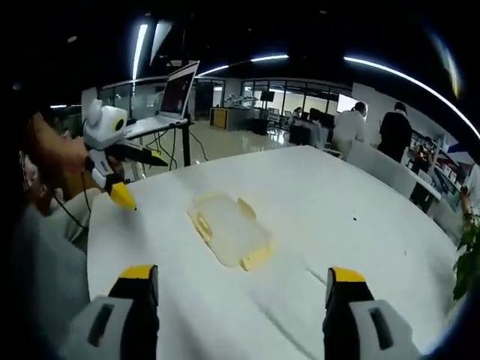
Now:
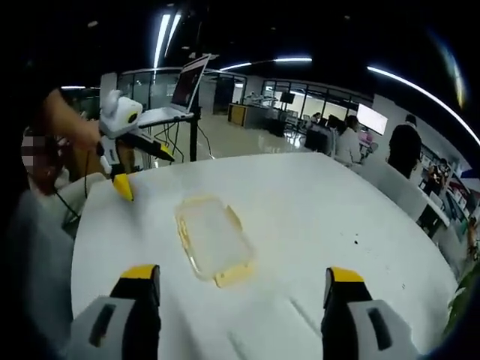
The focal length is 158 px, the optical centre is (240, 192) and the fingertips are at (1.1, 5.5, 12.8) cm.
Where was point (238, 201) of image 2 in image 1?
[246, 193]
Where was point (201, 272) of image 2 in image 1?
[226, 260]
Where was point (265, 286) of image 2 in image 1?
[287, 263]
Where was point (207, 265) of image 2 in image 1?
[231, 253]
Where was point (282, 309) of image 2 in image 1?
[305, 279]
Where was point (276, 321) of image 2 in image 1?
[303, 291]
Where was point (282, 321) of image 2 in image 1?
[308, 290]
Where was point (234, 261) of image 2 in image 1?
[256, 246]
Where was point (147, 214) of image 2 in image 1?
[156, 218]
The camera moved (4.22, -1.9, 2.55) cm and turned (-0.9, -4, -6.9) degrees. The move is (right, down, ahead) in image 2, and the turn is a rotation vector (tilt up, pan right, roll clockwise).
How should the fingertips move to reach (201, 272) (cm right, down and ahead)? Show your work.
Same point in image 1: (226, 260)
Lens distortion: too large to triangulate
Estimated depth ≈ 21.5 cm
Right of the camera ≈ -5.9 cm
Down from the camera ≈ 12.2 cm
From the fingertips = (right, down, depth) − fingertips = (-5.9, 12.2, 21.5) − (1.1, 5.5, 12.8) = (-7.0, 6.7, 8.7) cm
Is that point where the fingertips would close? no
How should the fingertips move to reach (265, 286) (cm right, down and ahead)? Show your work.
Same point in image 1: (287, 263)
Lens distortion: large, but it mostly cancels out here
Corrected for the turn = (287, 263) rotated by (0.9, 4, 6.9) degrees = (290, 267)
Disparity in x = 290 − 265 = 25 px
Pixels from centre = 290 − 240 = 50 px
Depth = (focal length × move right − pixels from centre × move ahead) / disparity = (158 × 4.22 − 50 × 2.55) / 25 = (666.76 − 127.5) / 25 = 539.26 / 25 = 21.6 cm
Right of the camera ≈ 4.0 cm
Down from the camera ≈ 14.9 cm
From the fingertips = (right, down, depth) − fingertips = (4.0, 14.9, 21.6) − (1.1, 5.5, 12.8) = (2.9, 9.4, 8.8) cm
Is that point where the fingertips would close? no
